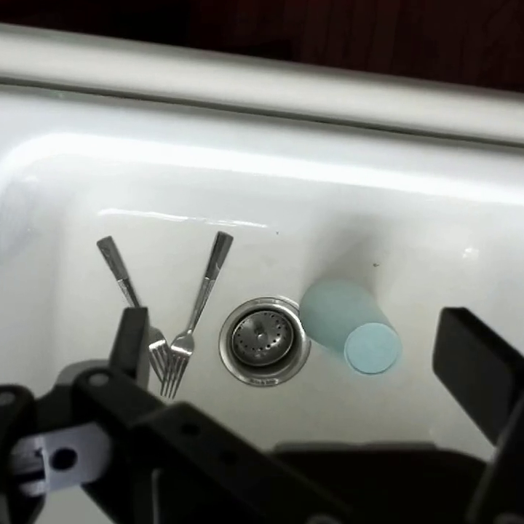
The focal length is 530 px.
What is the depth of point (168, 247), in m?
0.638
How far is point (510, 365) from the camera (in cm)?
12.5
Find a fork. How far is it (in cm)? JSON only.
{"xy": [181, 346], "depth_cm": 65.9}
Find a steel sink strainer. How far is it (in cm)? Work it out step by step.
Pixel: (263, 337)
Opposite edges: (247, 301), (278, 384)
Apparent span = sqrt((278 - 247)^2 + (384 - 301)^2) = 89 px
Actual span: about 11.9 cm
Depth = focal length * actual span / apparent span = 530 * 11.9 / 89 = 70.9 cm
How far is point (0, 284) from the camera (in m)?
0.458
